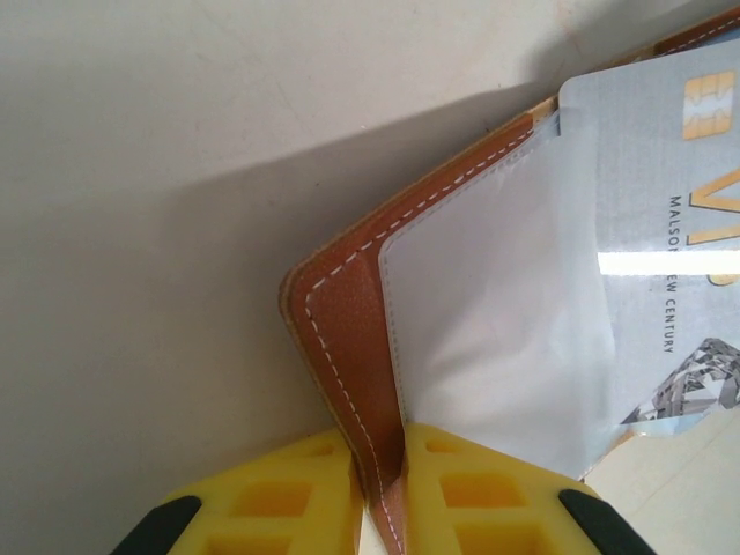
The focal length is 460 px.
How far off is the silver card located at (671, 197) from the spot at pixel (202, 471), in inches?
Looks like 4.2 in.
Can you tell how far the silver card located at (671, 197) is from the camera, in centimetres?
Maybe 9.6 cm.
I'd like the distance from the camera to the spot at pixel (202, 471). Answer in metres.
Maybe 0.079 m.
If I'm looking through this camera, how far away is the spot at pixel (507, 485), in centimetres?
Depth: 6.9 cm.
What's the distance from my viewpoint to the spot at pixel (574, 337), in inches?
Its depth is about 4.1 in.
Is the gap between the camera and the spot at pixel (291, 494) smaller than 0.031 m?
no
